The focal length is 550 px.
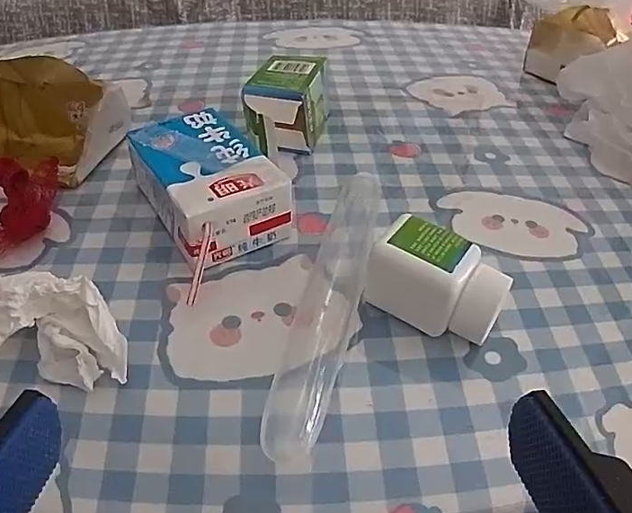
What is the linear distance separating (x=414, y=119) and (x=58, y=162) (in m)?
0.293

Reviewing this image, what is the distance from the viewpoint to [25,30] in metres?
1.046

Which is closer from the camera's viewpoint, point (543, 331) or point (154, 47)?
point (543, 331)

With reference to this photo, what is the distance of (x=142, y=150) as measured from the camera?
0.330 meters

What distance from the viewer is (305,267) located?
31.6cm

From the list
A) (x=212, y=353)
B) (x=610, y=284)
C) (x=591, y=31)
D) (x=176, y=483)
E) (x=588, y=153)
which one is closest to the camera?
(x=176, y=483)

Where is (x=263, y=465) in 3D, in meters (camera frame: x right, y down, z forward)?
(-0.021, 0.088, 0.222)

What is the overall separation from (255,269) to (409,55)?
0.369 metres

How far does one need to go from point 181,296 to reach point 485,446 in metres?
0.174

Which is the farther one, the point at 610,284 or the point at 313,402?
the point at 610,284

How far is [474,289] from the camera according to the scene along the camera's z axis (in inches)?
10.08

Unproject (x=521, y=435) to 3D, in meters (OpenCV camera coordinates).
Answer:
(0.042, 0.036, 0.102)

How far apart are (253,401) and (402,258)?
3.81 inches

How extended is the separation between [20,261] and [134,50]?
35.9 cm

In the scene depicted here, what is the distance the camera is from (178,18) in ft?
3.493

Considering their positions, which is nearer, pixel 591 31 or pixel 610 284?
pixel 610 284

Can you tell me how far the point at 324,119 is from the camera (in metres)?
0.441

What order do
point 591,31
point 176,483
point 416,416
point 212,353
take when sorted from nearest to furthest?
point 176,483 → point 416,416 → point 212,353 → point 591,31

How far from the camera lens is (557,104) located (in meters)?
0.501

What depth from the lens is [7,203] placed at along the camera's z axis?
327 millimetres

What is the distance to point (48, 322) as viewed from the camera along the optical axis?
24.5 centimetres

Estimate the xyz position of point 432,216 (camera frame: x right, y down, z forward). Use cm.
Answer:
(7.6, -2.6, 35.6)

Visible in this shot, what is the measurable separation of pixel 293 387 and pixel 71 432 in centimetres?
10.6
